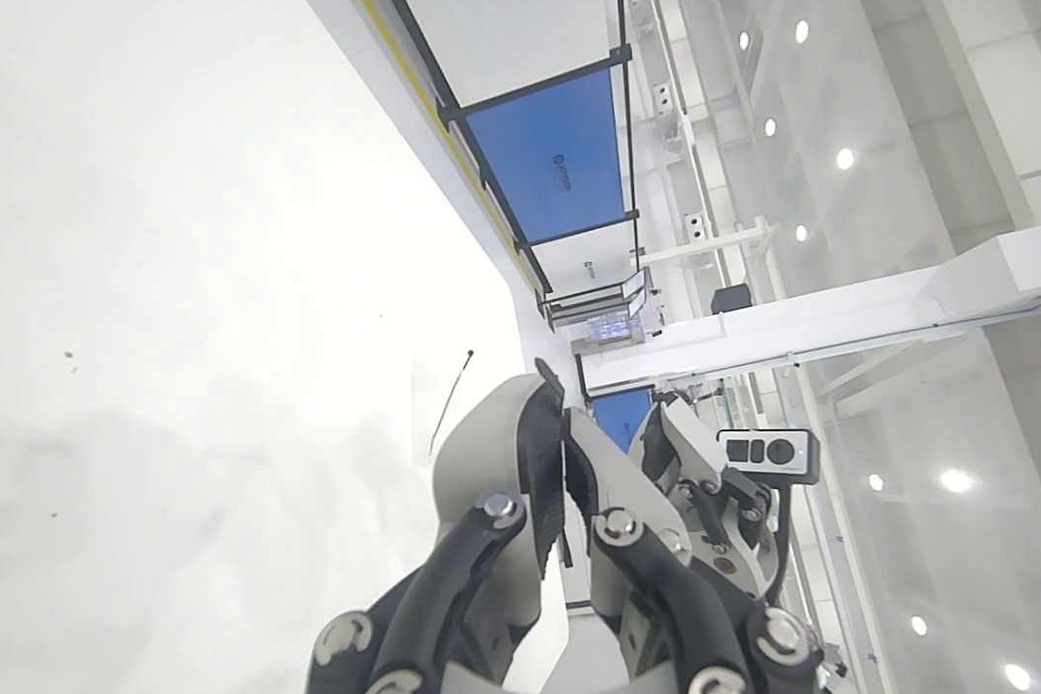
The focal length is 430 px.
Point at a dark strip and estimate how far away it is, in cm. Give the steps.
Pixel: (621, 54)
Edge pixels: (441, 116), (631, 51)
Apparent size = √((631 - 441)² + (116 - 51)²) = 201 px
Actual size ≈ 82.1 cm
Depth = focal length × actual size / apparent size = 430 × 82.1 / 201 = 175.6 cm
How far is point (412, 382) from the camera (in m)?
0.367
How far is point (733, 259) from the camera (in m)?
4.602
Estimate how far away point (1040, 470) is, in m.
2.645
